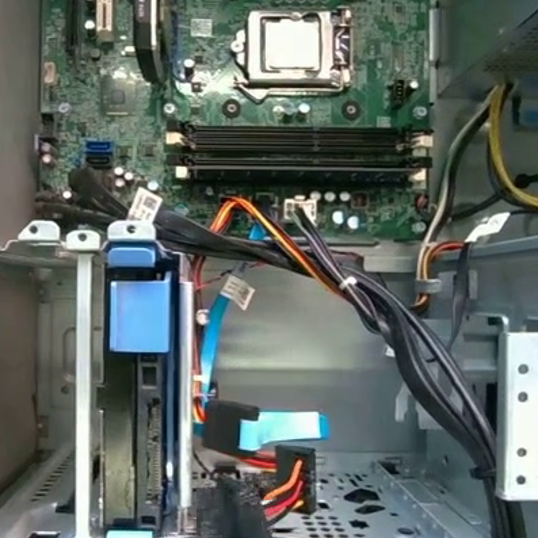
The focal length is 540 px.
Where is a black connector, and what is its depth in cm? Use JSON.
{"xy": [287, 456], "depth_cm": 20.6}
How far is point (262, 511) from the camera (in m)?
0.145
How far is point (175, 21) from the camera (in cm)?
32.3
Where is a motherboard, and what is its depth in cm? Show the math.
Location: (270, 87)
Endpoints: (41, 105), (430, 105)
Span in pixels = 430 - 41 = 389 px
True span: about 24.7 cm
Distance = focal length * true span / span in pixels = 540 * 24.7 / 389 = 34.3 cm
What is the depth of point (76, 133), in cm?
33.9
